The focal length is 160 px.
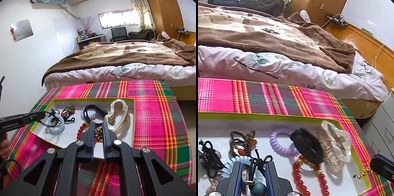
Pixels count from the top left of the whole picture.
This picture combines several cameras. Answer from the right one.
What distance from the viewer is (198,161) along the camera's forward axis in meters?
0.137

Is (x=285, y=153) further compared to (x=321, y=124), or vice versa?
(x=321, y=124)

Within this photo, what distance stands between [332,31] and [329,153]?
2.155 m

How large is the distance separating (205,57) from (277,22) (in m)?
1.429

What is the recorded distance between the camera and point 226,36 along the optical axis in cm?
63.6

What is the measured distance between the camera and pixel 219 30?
70.3 centimetres

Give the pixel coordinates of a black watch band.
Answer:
(307,143)

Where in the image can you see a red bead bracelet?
[322,183]

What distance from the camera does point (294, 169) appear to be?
0.660ft

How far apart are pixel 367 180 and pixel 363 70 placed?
3.678ft

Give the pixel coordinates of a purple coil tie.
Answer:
(279,146)

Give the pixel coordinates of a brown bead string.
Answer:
[239, 141]

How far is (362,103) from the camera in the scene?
0.995 metres

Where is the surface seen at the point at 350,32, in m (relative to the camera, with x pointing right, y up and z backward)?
(0.744, 0.864, -1.815)

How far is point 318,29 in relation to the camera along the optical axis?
5.461ft

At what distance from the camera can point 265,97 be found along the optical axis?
1.037 feet

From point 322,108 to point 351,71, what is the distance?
77.3cm

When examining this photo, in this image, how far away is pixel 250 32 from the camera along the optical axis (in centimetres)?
79.5

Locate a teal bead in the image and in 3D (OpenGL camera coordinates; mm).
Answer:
[258, 190], at (-26, -71, -101)

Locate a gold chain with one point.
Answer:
(363, 172)

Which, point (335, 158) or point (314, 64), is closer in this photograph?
point (335, 158)

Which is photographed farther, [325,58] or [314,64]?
[325,58]

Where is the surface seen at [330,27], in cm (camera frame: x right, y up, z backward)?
(56.5, 103.4, -208.4)
